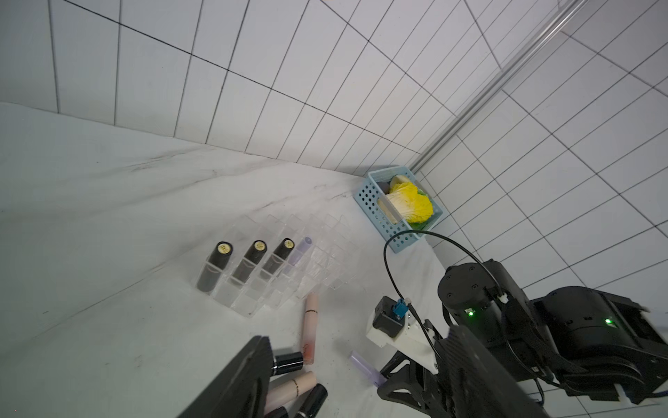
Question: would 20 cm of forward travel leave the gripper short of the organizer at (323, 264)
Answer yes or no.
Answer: Yes

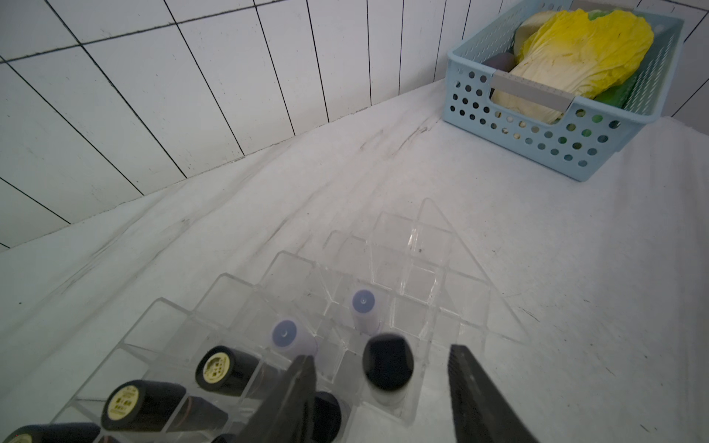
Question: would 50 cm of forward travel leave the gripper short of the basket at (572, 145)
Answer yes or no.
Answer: No

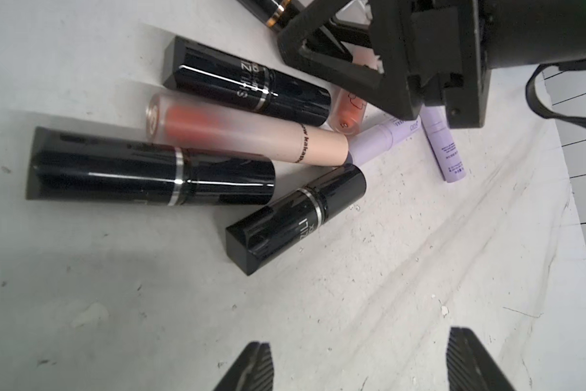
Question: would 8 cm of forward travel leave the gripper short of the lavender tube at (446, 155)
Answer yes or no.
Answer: Yes

